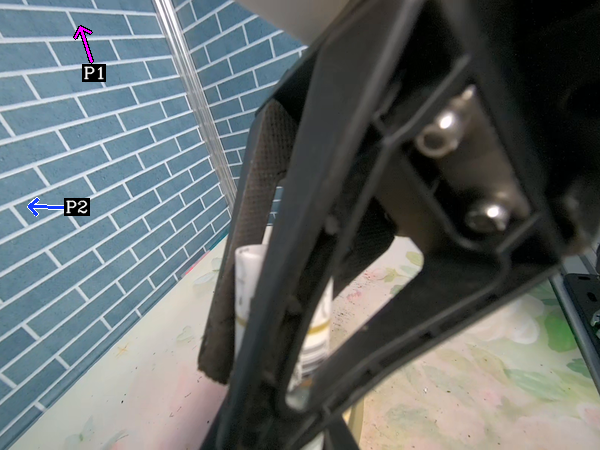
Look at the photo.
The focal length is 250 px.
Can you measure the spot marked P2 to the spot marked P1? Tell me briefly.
Close to 33.7 cm.
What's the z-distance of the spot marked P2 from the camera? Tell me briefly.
About 39.0 cm from the camera.
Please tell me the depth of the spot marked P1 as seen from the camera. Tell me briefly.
47.5 cm or so.
